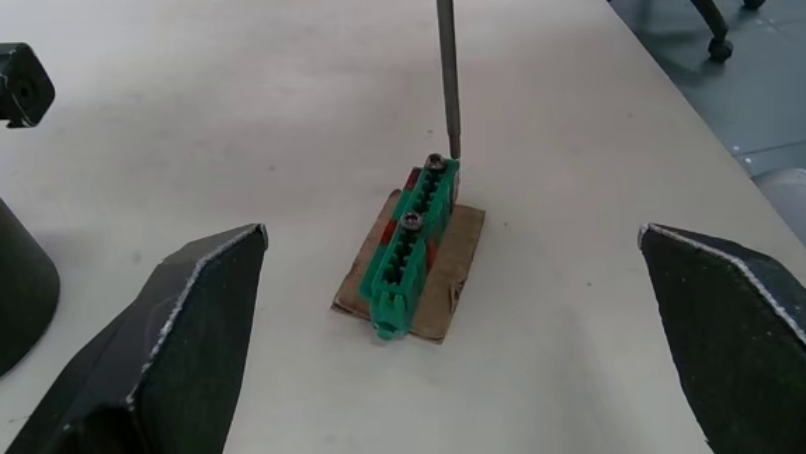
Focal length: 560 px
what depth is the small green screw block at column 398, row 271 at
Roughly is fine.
Maybe 5 in.
